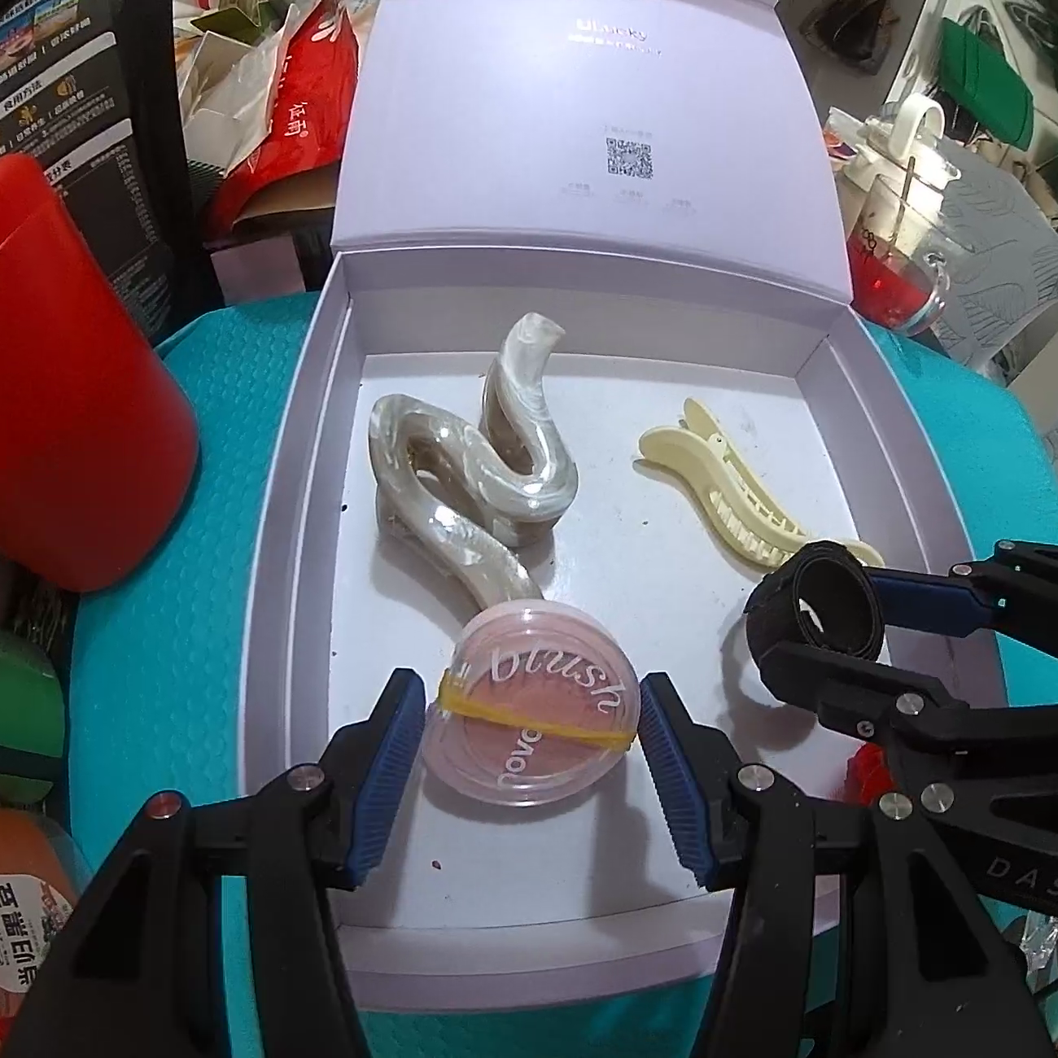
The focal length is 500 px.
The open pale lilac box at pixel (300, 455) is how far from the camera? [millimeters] 130 mm
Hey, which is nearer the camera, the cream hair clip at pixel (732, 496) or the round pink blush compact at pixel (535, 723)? The round pink blush compact
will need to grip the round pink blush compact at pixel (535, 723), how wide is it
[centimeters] 4.9 cm
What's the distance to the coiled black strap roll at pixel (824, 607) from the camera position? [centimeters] 13.9 cm
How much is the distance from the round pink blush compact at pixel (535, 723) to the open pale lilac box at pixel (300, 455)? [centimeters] 9.6 cm
